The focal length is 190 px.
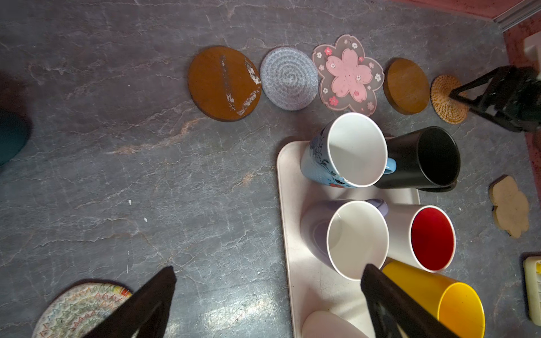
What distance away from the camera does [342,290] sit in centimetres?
30.3

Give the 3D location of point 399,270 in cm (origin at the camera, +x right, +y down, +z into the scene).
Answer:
(20.4, 15.0, 29.5)

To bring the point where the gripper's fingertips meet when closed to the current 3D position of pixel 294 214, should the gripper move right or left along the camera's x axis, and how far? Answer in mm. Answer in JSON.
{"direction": "right", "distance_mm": 40}

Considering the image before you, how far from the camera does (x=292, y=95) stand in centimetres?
31.9

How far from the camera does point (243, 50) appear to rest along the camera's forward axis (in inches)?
12.40

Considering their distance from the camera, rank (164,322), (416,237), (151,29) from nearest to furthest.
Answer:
(164,322) → (151,29) → (416,237)

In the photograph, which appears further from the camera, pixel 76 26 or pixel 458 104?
pixel 458 104

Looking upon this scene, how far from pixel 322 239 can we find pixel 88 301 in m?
0.28

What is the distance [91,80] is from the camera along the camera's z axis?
25.3cm

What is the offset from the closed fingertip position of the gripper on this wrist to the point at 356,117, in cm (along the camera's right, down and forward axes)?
(10.4, -10.6, 13.0)

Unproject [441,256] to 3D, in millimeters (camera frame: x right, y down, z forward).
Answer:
(248, 119, 271)

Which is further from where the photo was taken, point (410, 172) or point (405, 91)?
point (405, 91)

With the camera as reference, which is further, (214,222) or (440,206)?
(440,206)

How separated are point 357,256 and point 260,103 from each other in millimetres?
255

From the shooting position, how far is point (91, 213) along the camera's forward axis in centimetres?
23.5

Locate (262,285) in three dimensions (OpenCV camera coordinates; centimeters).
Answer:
(-0.9, 16.0, 27.5)

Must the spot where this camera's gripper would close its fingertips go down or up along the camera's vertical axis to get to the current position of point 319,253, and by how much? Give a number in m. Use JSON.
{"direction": "down", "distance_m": 0.051}

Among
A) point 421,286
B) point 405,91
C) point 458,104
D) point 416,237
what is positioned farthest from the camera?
point 458,104

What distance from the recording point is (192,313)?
0.816ft

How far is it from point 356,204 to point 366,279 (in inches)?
6.24

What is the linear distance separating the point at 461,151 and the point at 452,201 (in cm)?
11.2

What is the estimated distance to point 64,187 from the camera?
0.23m

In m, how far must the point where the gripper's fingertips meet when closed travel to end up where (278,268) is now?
0.21

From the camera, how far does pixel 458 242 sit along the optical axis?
382mm

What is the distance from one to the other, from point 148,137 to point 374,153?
0.983 feet

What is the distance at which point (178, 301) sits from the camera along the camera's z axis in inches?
9.70

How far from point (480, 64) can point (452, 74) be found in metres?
0.11
